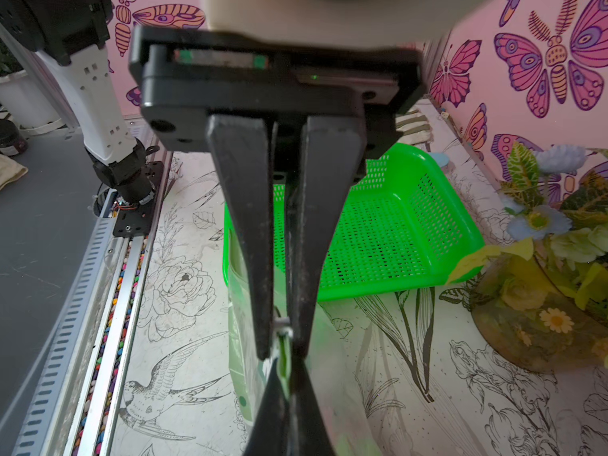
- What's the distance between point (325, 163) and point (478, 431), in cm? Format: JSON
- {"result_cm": 43}
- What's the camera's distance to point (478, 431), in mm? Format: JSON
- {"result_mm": 364}
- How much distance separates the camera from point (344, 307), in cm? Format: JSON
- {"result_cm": 45}
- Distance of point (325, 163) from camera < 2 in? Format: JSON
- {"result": false}
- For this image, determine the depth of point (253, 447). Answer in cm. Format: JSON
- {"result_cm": 6}
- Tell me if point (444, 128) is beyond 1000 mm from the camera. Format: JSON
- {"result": false}
